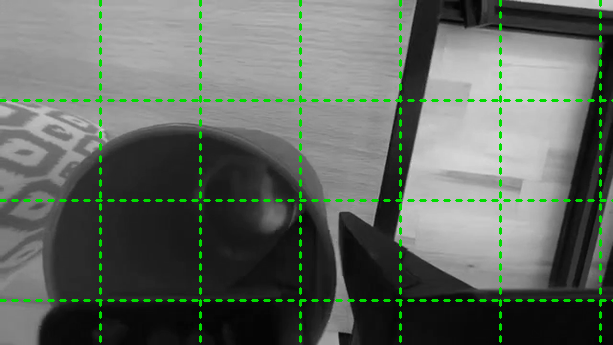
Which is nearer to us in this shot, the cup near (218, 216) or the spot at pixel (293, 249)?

The spot at pixel (293, 249).

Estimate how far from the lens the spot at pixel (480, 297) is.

1.6 inches.

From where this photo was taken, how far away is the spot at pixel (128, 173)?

4.4 inches.

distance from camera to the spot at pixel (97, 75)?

6.9 inches.

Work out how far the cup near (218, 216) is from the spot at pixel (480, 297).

5.4 inches.

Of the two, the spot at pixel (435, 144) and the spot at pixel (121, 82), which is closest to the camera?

The spot at pixel (121, 82).

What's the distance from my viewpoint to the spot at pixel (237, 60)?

6.7 inches.

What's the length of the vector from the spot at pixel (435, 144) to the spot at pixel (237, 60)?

9.0 inches.

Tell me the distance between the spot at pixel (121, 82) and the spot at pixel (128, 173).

3.6 inches.

